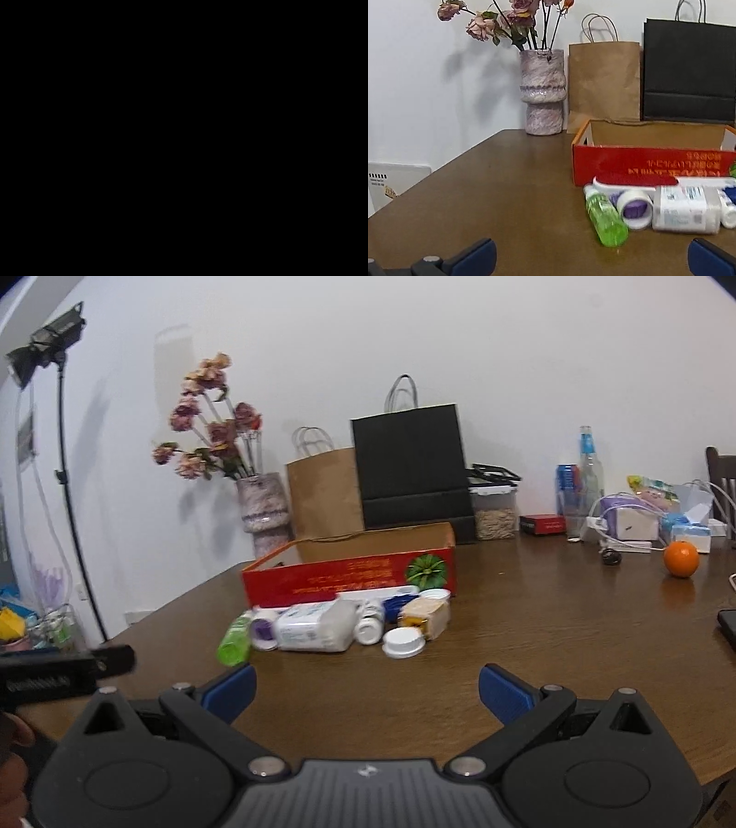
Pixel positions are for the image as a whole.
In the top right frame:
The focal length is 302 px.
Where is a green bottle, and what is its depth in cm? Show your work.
Location: (607, 218)
Edges: (590, 222), (616, 209)
Size in pixels = √((616 − 590)² + (222 − 209)²) = 29 px
Real size ≈ 3.4 cm
Depth = focal length × real size ÷ size in pixels = 302 × 3.4 ÷ 29 = 35.4 cm
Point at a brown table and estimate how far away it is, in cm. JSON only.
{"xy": [522, 203], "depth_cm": 43.4}
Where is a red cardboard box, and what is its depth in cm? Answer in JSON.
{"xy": [669, 166], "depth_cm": 46.4}
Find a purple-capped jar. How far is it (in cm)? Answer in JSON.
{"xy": [635, 209], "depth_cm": 36.0}
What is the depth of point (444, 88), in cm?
94.4
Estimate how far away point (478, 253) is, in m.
0.117
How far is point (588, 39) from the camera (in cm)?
84.0
